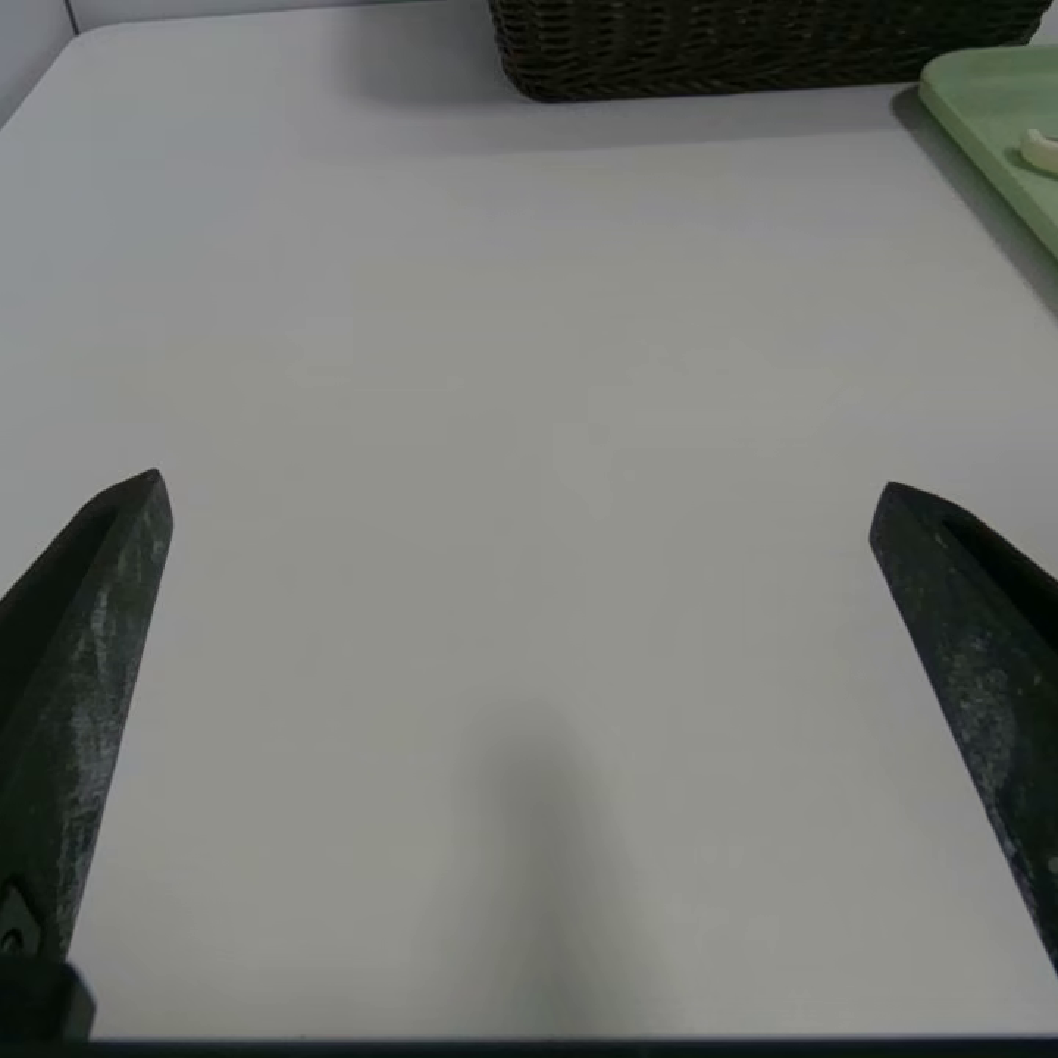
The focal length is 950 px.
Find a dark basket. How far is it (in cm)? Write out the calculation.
Position in the image: (587, 49)
Edges: (501, 50), (952, 50)
Span in the image = 952 - 501 = 451 px
True span: about 20.2 cm
Depth = focal length * true span / span in the image = 950 * 20.2 / 451 = 42.5 cm
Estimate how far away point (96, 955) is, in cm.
18.1
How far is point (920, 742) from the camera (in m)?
0.20
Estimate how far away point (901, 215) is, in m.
0.35
